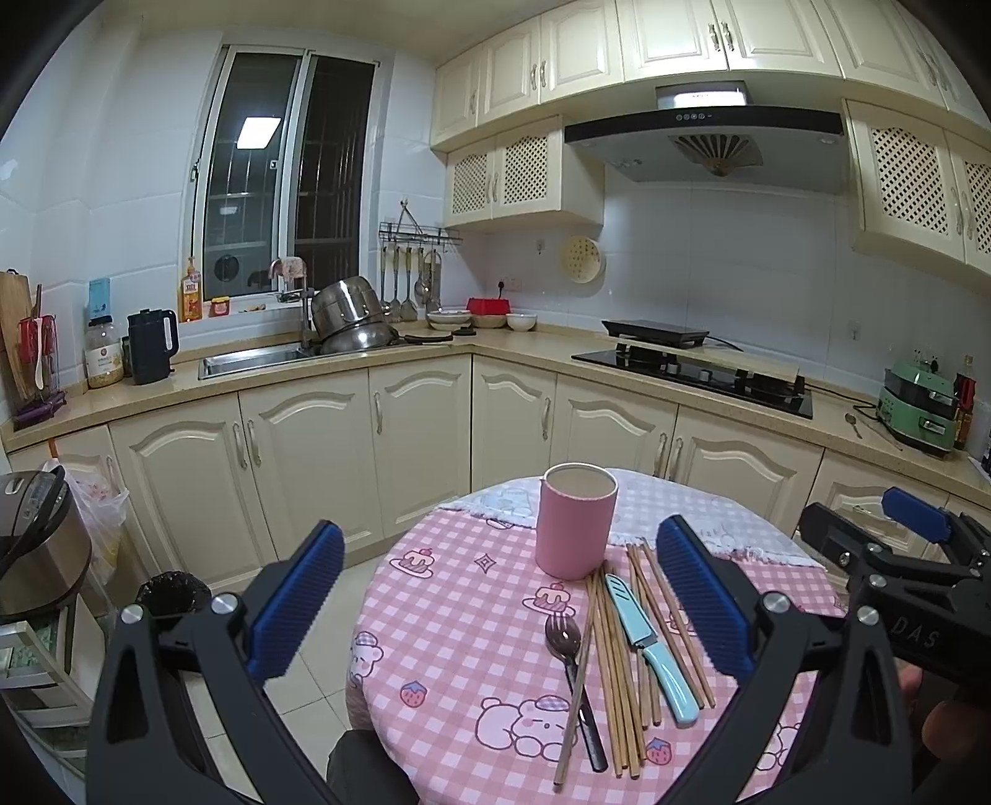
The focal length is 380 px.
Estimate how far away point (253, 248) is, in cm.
129.3
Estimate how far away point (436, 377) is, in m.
1.364
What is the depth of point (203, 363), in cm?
106.7
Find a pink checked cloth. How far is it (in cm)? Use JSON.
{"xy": [459, 626], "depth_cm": 32.5}
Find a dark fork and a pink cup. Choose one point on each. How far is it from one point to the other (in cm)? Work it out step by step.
Dark fork: at (570, 669), depth ≈ 27.3 cm
Pink cup: at (576, 527), depth ≈ 37.0 cm
Difference across the image ≈ 10.8 cm
Depth difference = 37.0 - 27.3 = 9.7 cm
Total distance = √(difference across the image² + depth difference²) = √(10.8² + 9.7²) = 14.5 cm
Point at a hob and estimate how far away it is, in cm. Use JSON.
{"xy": [694, 372], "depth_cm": 103.3}
